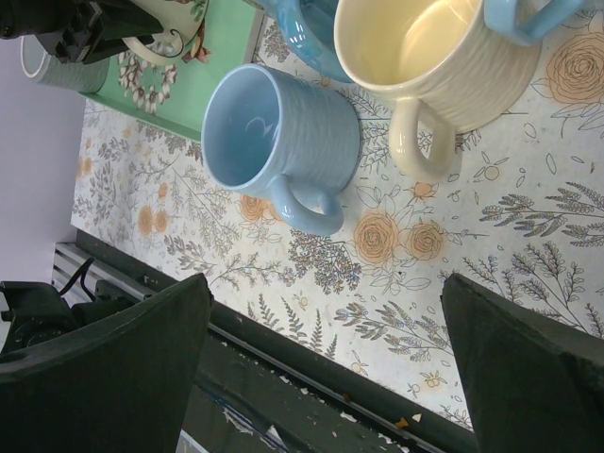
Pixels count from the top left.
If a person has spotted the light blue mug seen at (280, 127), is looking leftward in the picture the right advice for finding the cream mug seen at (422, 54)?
No.

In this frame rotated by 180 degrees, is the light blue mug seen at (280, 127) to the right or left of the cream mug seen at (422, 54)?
Right.

